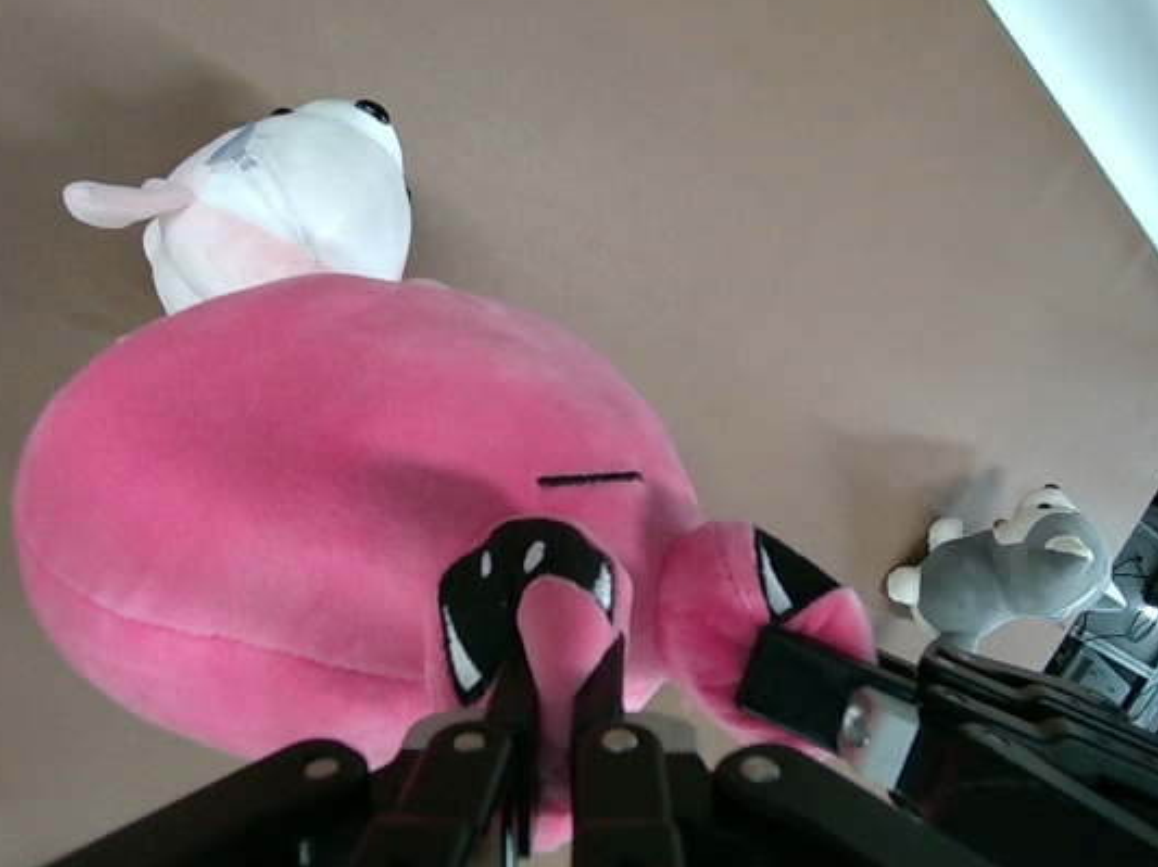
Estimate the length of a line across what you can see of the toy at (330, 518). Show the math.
True span ≈ 18.0 cm
Endpoints: (35, 427), (749, 648)
Span in pixels = √((749 - 35)² + (648 - 427)²) = 747 px
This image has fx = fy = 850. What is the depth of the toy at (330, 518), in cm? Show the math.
Distance = focal length × true span / span in pixels = 850 × 18.0 / 747 = 20.5 cm
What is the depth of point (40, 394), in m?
0.452
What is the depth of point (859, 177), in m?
0.688
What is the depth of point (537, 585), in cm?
15.6
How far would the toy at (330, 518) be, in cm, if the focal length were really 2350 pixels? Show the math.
Distance = focal length × true span / span in pixels = 2350 × 18.0 / 747 = 56.6 cm
